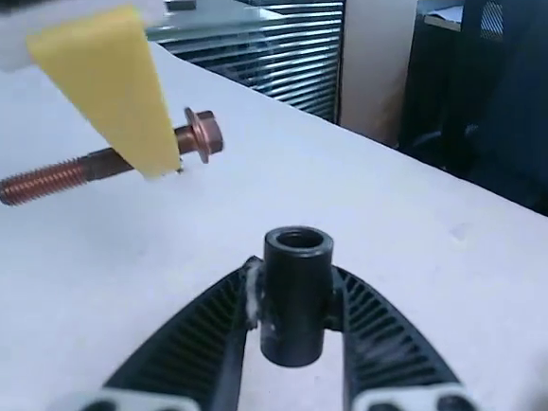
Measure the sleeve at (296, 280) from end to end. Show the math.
Actual span ≈ 4.2 cm
Edge pixels: (296, 226), (296, 366)
Span in the image = 366 − 226 = 140 px
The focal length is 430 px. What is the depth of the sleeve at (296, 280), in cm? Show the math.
Distance from the camera = focal length × actual span ÷ span in the image = 430 × 4.2 ÷ 140 = 12.9 cm
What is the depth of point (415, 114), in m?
1.79
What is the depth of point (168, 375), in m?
0.09
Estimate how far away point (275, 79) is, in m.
1.08
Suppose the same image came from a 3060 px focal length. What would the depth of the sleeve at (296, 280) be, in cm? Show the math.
Distance from the camera = focal length × actual span ÷ span in the image = 3060 × 4.2 ÷ 140 = 91.8 cm
